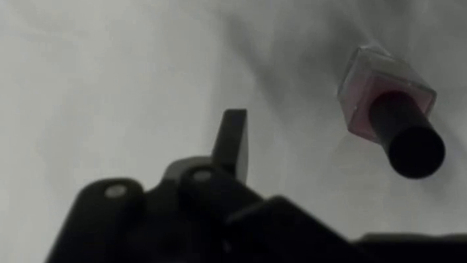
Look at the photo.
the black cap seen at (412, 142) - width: 1.5 cm.
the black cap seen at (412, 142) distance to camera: 14.7 cm.
